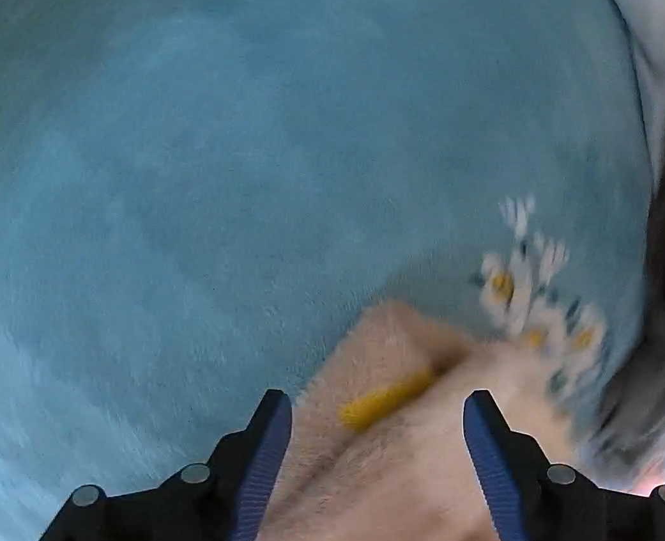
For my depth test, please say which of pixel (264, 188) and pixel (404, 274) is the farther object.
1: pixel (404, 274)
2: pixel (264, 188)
1
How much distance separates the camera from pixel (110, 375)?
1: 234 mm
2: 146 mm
2
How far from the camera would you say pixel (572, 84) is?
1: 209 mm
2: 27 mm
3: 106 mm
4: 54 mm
1
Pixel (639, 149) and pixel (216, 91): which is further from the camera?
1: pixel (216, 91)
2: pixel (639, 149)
2
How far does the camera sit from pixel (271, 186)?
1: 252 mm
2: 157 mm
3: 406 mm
2
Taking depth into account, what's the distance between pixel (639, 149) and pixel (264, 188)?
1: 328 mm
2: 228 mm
1
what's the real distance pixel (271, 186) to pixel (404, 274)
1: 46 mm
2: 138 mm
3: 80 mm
3
